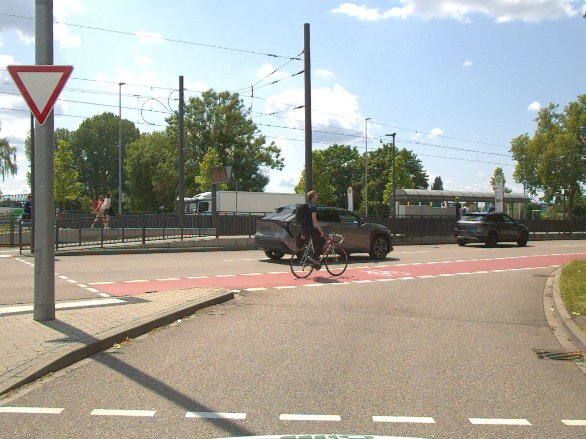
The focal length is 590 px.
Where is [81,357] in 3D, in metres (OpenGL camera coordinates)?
(-2.14, -1.34, -6.02)

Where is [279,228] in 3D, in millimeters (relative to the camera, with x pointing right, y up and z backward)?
(-376, -224, -16374)

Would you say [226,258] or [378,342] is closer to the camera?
[378,342]

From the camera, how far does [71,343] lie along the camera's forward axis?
645 cm

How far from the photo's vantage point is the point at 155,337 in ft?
23.4

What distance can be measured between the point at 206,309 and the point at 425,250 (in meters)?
16.1

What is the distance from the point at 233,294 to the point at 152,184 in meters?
70.5

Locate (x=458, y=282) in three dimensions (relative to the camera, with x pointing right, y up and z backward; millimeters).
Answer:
(3690, -1333, -13181)

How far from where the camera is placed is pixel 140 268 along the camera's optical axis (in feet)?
49.2

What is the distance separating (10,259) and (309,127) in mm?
12823

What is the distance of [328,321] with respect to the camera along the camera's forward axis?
8469 millimetres

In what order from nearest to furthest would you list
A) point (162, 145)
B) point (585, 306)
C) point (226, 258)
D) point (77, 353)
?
1. point (77, 353)
2. point (585, 306)
3. point (226, 258)
4. point (162, 145)

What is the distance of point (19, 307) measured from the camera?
901cm

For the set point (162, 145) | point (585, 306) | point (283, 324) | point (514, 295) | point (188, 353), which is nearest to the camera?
point (188, 353)

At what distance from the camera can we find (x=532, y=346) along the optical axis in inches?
274

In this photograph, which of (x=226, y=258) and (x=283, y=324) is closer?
(x=283, y=324)

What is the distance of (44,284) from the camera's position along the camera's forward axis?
1166 centimetres

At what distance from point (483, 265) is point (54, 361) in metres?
13.6

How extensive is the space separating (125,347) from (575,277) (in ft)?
32.1

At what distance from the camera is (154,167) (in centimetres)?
7258

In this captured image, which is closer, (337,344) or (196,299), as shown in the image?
(337,344)

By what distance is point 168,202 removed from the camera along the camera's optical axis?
7829 cm

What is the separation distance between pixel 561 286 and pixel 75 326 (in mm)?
9009
